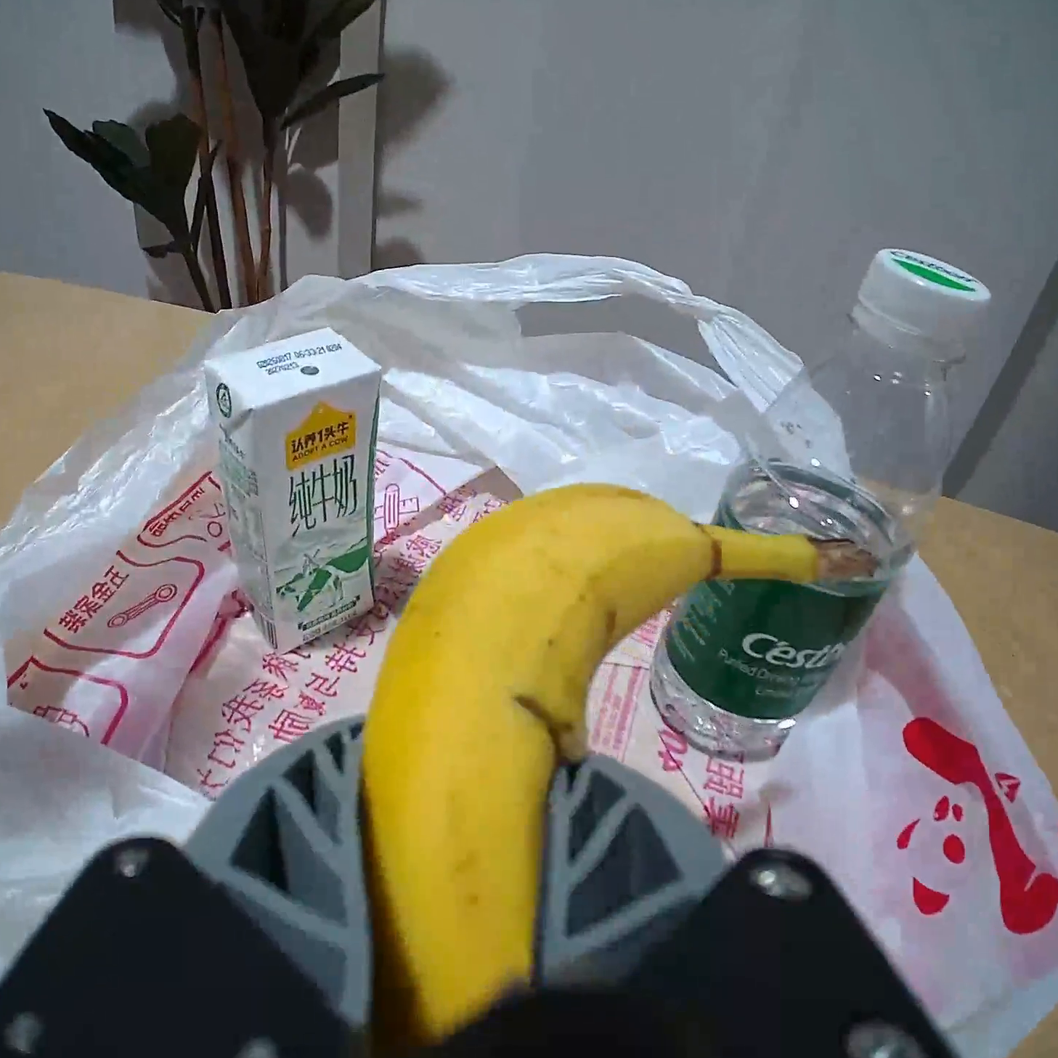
[request] How far should the jaws open to grab the carton?
A. 5.4 centimeters
B. 8.6 centimeters
C. 13.9 centimeters
[reply] A
[request] Which is closer to where the photo was taken from, the carton or the bottle?
A. the carton
B. the bottle
[reply] B
[request] Based on this photo, what's the distance between the carton seen at column 297, row 499 and the banana seen at column 492, row 670?
A. 9.8 centimeters
B. 25.2 centimeters
C. 15.7 centimeters
[reply] C
